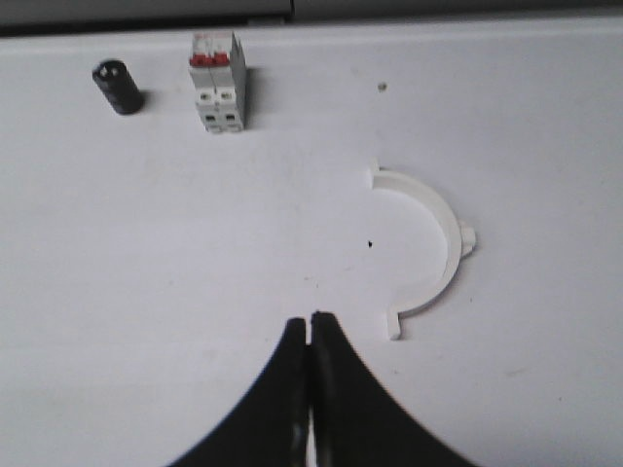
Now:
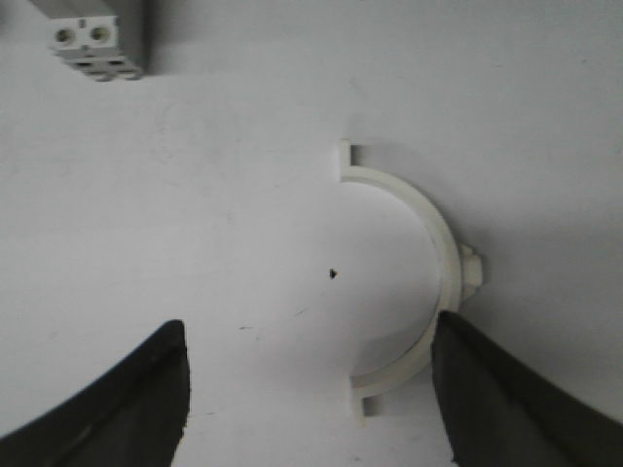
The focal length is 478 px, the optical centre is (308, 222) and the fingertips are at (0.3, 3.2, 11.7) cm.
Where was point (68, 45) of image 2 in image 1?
[207, 101]
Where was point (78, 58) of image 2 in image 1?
[209, 111]
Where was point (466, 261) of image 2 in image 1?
[463, 228]
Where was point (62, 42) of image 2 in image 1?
[204, 99]
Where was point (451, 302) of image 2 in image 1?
[454, 257]
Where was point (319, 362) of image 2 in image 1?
[363, 302]
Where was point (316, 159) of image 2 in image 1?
[355, 175]
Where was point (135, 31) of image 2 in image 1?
[242, 103]
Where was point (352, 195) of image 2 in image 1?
[381, 195]
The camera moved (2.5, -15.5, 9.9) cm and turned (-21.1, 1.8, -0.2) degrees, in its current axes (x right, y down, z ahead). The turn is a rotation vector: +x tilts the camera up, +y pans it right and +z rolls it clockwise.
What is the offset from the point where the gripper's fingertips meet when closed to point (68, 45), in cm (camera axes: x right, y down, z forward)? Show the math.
In image 1: (207, 101)
Lens distortion: small
Corrected for the turn = (207, 101) rotated by (21.1, -1.8, 0.2) degrees = (171, -119)
Shift in y = -119 − 45 = -164 px
Pixels from centre = -119 − 222 = -341 px
Depth = (focal length × move down − pixels from centre × move ahead) / shift = (478 × (-15.5) − (-341) × 9.9) / (-164) = (-7409 − (-3375.9)) / (-164) = -4033.1 / (-164) = 24.6 cm
Right of the camera ≈ -12.2 cm
Down from the camera ≈ -9.0 cm
From the fingertips = (right, down, depth) − fingertips = (-12.2, -9.0, 24.6) − (0.3, 3.2, 11.7) = (-12.5, -12.2, 12.9) cm
Is that point where the fingertips would close? no
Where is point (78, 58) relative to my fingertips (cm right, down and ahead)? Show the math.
In image 1: (209, 111)
Lens distortion: small
Corrected for the turn = (209, 111) rotated by (21.1, -1.8, 0.2) degrees = (175, -105)
Shift in y = -105 − 58 = -163 px
Pixels from centre = -105 − 222 = -327 px
Depth = (focal length × move down − pixels from centre × move ahead) / shift = (478 × (-15.5) − (-327) × 9.9) / (-163) = (-7409 − (-3237.3)) / (-163) = -4171.7 / (-163) = 25.6 cm
Right of the camera = (x − centre x) × depth / focal length = (78 − 308) × 25.6 / 478 = -12.3 cm
Down from the camera = (y − centre y) × depth / focal length = (58 − 222) × 25.6 / 478 = -8.8 cm
From the fingertips = (right, down, depth) − fingertips = (-12.3, -8.8, 25.6) − (0.3, 3.2, 11.7) = (-12.6, -12.0, 13.9) cm
Is that point where the fingertips would close? no
